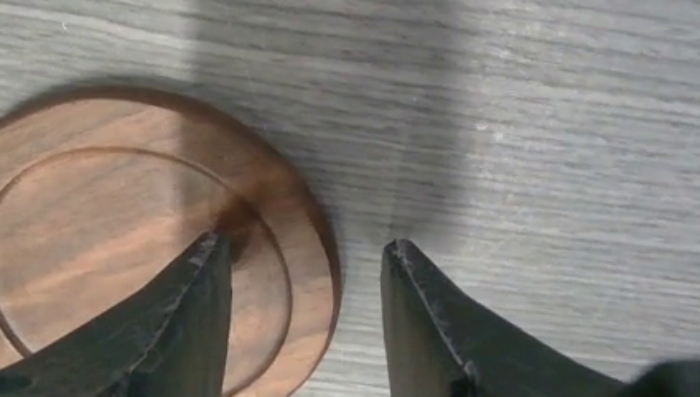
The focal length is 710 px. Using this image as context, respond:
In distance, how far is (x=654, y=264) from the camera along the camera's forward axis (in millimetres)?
156

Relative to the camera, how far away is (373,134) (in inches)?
5.66

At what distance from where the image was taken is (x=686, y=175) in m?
0.15

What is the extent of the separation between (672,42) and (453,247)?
0.06m

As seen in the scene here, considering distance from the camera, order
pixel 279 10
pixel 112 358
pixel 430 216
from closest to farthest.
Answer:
pixel 112 358 → pixel 279 10 → pixel 430 216

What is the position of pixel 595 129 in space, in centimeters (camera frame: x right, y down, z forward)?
(4.8, -1.4, 14.2)

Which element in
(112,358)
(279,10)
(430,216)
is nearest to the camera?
(112,358)

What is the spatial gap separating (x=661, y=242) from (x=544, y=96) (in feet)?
0.14

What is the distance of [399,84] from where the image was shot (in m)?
0.14

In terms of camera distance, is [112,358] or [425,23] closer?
[112,358]

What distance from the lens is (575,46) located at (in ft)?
0.44

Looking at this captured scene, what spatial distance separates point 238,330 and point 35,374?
0.08 meters

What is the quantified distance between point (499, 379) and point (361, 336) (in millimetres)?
92

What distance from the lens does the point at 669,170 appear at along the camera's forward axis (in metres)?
0.15

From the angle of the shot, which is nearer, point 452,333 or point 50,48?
point 452,333

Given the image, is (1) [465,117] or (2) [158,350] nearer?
(2) [158,350]

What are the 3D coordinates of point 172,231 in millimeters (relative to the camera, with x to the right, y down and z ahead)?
(-38, 7, 150)

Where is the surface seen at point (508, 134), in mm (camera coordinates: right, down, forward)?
(31, -13, 143)

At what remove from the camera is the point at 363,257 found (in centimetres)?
15.7

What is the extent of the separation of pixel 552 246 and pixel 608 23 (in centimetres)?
4.8

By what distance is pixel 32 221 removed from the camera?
151 millimetres

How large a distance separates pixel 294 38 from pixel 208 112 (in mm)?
22

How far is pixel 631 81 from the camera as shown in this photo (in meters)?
0.14
